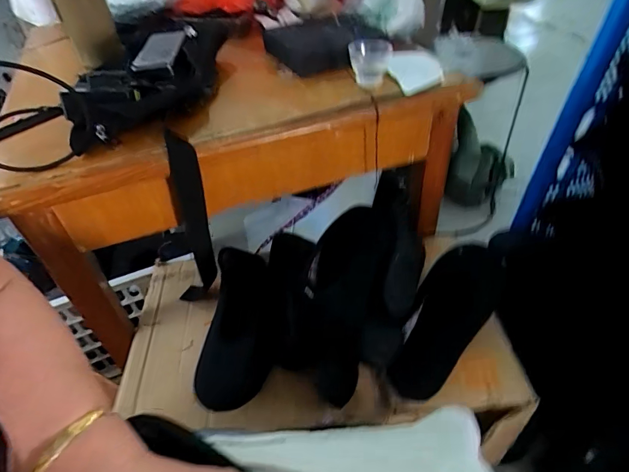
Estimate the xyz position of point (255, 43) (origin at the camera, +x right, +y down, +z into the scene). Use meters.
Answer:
(-0.100, -0.323, 0.685)

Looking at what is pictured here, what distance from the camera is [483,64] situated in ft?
3.33

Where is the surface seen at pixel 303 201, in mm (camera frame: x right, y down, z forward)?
(-28, -91, 1085)

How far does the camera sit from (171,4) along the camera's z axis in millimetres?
735

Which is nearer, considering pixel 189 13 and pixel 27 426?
pixel 27 426

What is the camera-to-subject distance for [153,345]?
0.61 meters

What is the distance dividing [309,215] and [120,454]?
0.84m

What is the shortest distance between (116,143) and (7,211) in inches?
5.14

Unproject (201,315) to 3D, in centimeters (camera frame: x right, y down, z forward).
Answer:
(-17.8, 12.5, 64.3)

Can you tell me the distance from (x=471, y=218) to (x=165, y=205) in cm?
91.6

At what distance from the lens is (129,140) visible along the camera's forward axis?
0.47 meters

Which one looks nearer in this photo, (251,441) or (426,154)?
(251,441)

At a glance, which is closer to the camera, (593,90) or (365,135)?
(365,135)

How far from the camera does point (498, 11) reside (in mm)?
1752

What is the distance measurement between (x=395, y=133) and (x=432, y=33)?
4.203 ft

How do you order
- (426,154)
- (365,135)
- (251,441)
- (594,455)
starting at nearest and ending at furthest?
(251,441), (365,135), (426,154), (594,455)

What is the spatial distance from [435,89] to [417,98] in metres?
0.03

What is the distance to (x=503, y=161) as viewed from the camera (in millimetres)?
1134

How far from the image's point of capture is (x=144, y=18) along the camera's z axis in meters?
0.72

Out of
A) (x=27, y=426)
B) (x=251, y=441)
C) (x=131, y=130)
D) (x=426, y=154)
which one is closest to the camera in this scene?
(x=27, y=426)

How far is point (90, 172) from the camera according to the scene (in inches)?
17.23

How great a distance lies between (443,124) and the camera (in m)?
0.57

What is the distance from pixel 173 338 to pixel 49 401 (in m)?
0.34
